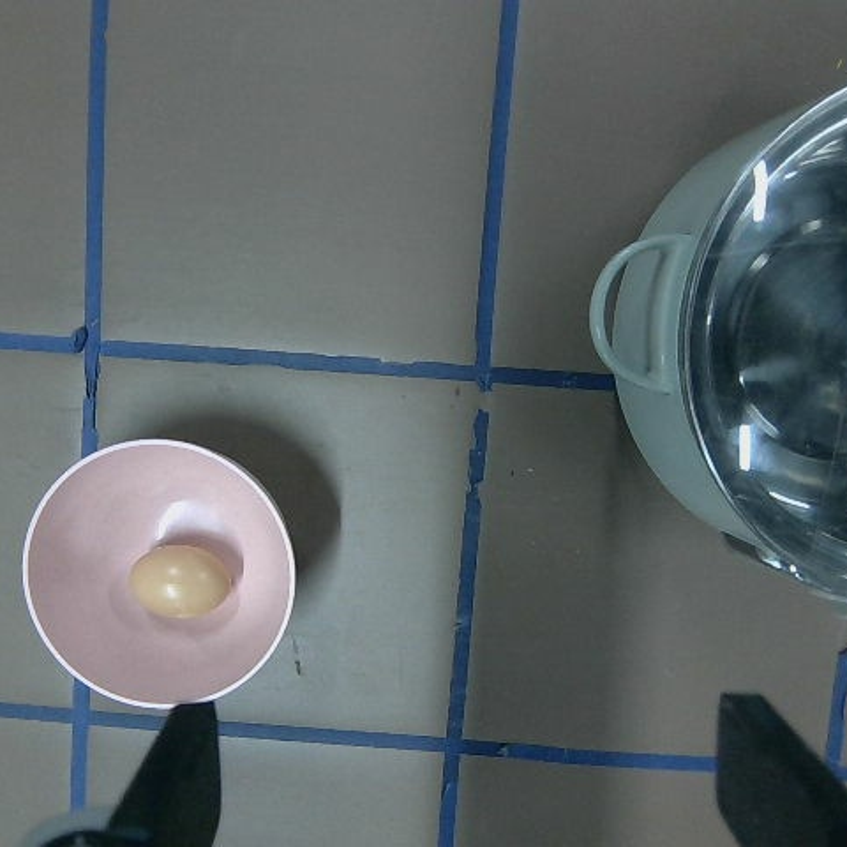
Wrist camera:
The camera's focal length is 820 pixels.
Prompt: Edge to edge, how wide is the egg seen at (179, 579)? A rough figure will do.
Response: Roughly 2 inches

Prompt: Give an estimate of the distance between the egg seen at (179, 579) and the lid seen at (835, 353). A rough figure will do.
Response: Roughly 15 inches

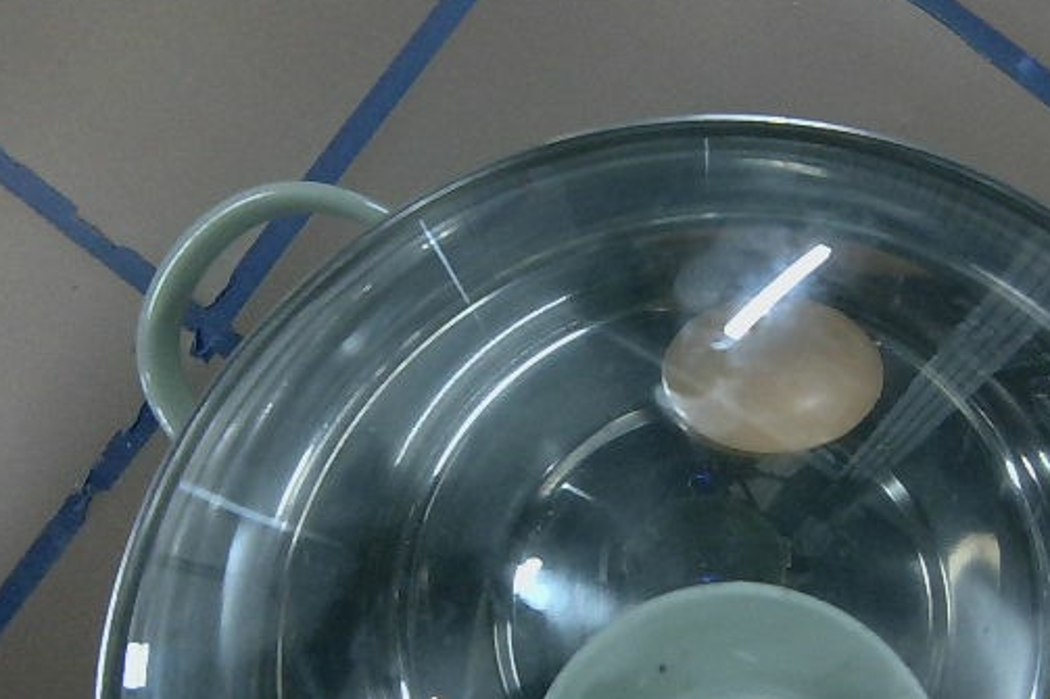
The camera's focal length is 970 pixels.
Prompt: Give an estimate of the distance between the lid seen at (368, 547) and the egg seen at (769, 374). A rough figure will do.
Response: Roughly 4 inches

